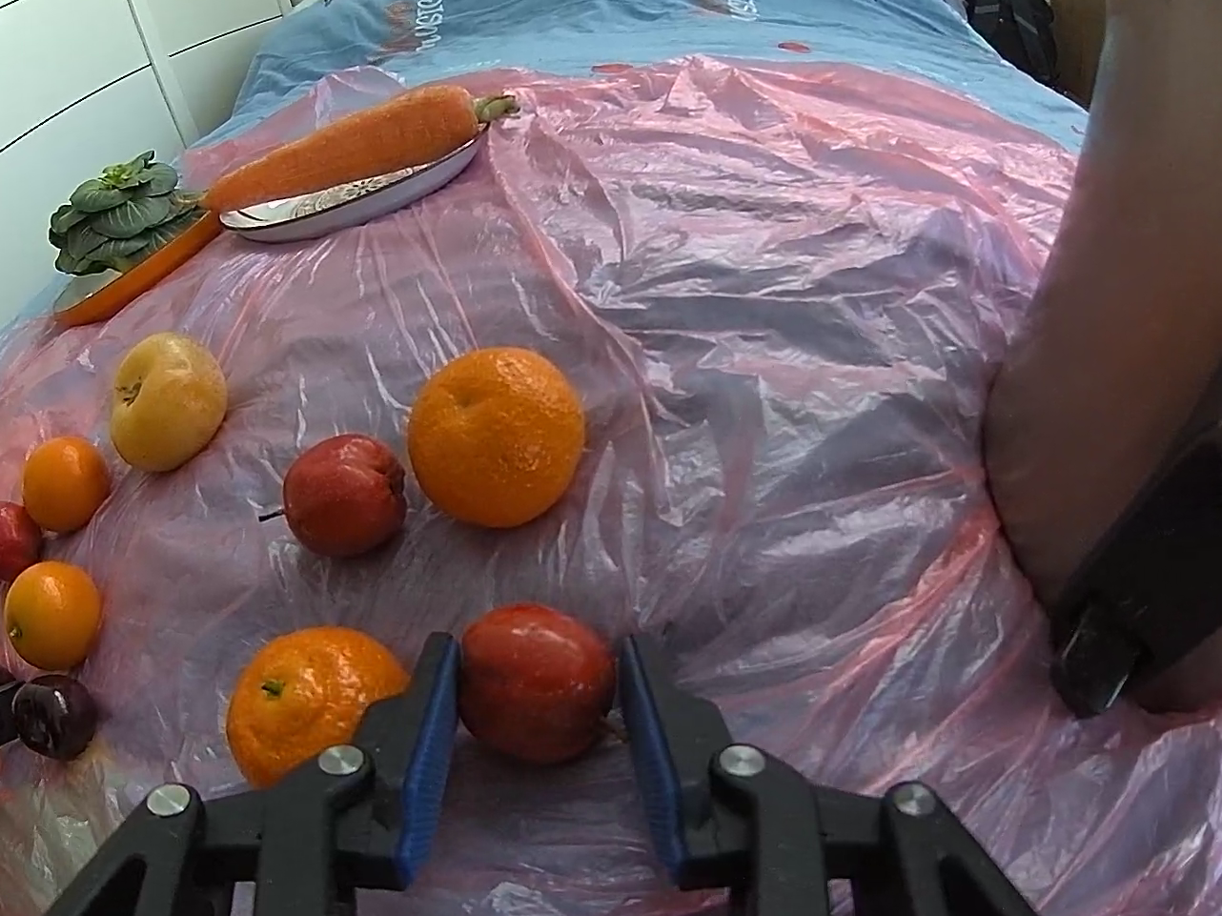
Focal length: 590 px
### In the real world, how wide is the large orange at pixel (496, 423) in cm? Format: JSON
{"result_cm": 4.2}

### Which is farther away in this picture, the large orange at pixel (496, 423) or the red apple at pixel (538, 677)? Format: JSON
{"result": "large orange"}

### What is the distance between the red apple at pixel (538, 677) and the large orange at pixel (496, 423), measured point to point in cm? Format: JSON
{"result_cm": 5.8}

